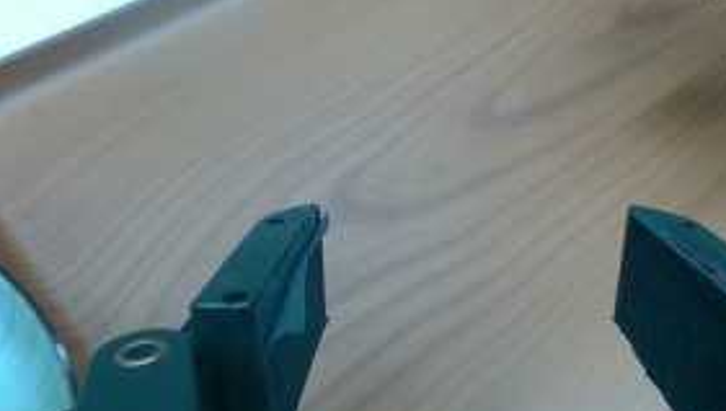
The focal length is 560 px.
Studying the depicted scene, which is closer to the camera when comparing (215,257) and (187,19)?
(215,257)

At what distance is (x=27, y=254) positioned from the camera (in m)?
0.191

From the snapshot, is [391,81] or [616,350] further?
[391,81]

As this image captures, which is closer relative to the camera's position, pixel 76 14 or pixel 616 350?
pixel 616 350

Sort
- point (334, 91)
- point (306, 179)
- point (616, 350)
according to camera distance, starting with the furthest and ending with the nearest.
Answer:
point (334, 91) → point (306, 179) → point (616, 350)

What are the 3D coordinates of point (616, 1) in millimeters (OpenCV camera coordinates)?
(125, -101, 268)

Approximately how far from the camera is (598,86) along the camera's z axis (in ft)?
0.793

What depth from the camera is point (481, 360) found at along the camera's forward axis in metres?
0.181

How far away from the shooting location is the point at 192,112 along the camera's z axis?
22.2 centimetres

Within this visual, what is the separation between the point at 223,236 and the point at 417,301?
0.229 feet

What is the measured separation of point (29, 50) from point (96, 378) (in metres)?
0.193

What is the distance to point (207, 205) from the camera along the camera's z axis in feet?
0.666

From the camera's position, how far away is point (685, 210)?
0.701 feet

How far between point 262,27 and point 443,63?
78 mm

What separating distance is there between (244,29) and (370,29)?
0.176 feet

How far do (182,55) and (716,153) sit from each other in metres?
0.228

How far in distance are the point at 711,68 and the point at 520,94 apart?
0.101 metres

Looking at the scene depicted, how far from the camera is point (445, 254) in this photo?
0.199m

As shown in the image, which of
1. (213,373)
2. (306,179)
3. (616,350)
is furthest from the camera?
(306,179)

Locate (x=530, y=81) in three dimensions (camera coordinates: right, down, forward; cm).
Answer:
(7.3, -5.4, 24.0)

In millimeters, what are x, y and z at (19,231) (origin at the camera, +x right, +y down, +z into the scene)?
(-112, 9, 194)

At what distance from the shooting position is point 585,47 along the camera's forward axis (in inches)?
9.91

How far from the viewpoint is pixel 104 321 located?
0.181 meters
